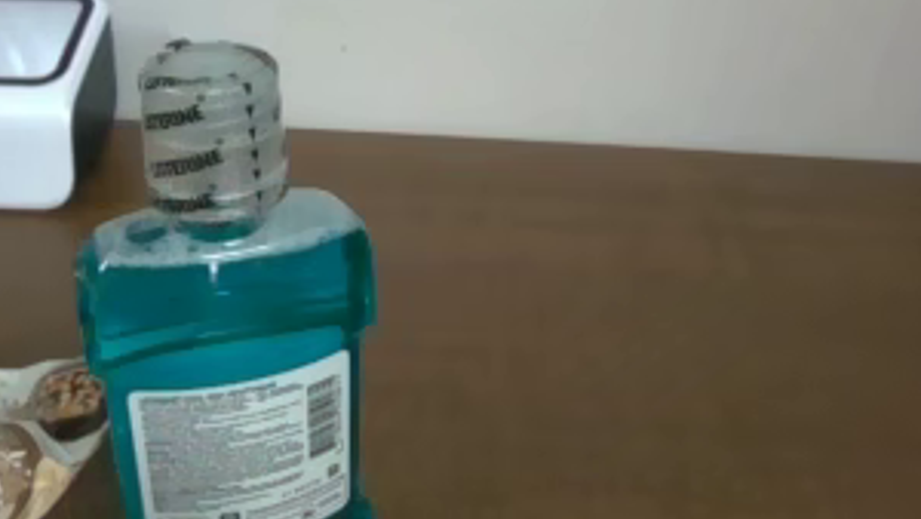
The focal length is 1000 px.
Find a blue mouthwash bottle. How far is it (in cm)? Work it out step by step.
Position in the image: (225, 274)
Edges: (86, 349), (371, 323)
Span in pixels = √((371 − 86)² + (349 − 323)²) = 286 px
True span ≈ 7.1 cm
Depth = focal length × true span ÷ span in pixels = 1000 × 7.1 ÷ 286 = 24.8 cm
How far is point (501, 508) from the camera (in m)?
0.343
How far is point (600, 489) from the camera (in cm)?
35.1
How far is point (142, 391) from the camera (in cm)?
24.4
